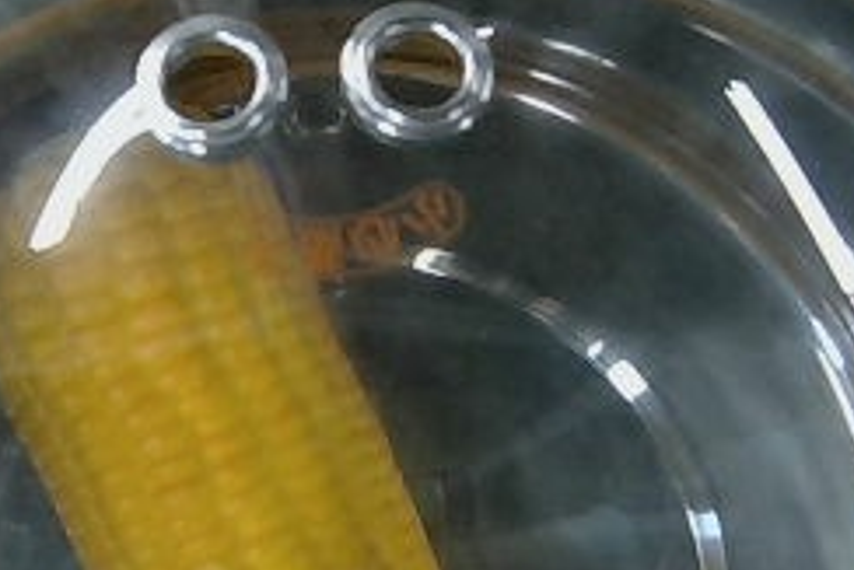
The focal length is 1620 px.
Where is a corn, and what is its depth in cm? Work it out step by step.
Position in the image: (194, 417)
Edges: (36, 463), (330, 331)
Span in pixels = √((330 − 36)² + (463 − 331)²) = 322 px
Real span ≈ 4.8 cm
Distance = focal length × real span ÷ span in pixels = 1620 × 4.8 ÷ 322 = 24.1 cm
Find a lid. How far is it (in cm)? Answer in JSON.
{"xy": [278, 190], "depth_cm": 23.7}
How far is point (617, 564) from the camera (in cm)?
26.7
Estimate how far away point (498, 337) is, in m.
0.26
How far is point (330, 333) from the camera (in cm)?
24.2
